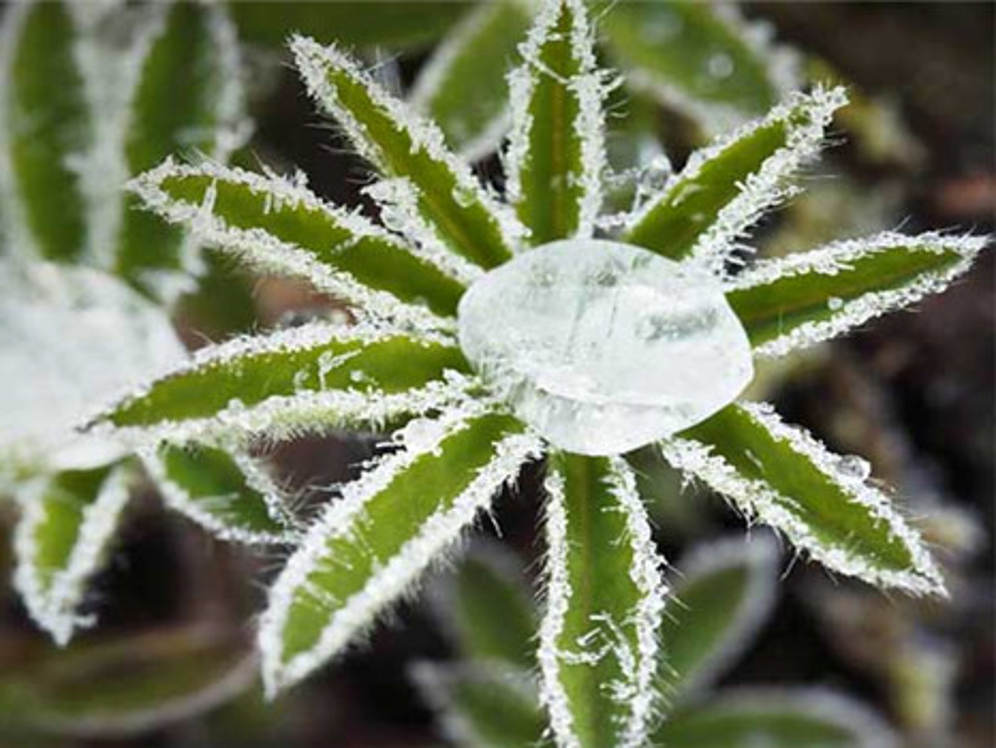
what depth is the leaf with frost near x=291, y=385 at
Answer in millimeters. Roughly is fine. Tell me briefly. The leaf with frost near x=291, y=385 has a depth from the camera of 85 mm.
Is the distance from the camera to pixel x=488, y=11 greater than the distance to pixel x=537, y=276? yes
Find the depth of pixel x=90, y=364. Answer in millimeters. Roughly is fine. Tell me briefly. Measured from the camera, pixel x=90, y=364 is 104 mm away.
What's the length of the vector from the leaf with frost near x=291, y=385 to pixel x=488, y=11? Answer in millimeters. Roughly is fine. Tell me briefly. The 3D distance between the leaf with frost near x=291, y=385 and pixel x=488, y=11 comes to 36 mm.
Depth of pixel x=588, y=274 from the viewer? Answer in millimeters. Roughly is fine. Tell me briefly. From where the picture was taken, pixel x=588, y=274 is about 86 mm away.
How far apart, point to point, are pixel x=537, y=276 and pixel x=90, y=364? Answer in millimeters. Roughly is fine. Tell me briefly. A straight line from pixel x=537, y=276 to pixel x=90, y=364 would be 24 mm long.
